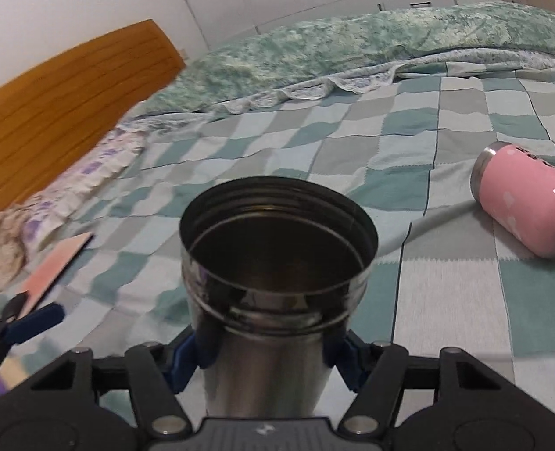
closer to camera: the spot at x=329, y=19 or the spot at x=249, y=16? the spot at x=329, y=19
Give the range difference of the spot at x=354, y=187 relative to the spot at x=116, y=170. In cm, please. about -54.4 cm
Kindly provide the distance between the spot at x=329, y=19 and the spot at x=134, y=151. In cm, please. about 87.8 cm
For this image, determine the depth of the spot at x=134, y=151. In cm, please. about 103.3 cm
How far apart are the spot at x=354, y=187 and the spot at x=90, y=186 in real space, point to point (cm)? about 83.4 cm
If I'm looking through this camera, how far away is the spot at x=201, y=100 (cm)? about 109.6 cm
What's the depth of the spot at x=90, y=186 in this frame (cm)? about 90.0 cm
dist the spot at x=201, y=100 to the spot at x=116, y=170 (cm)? about 39.0 cm
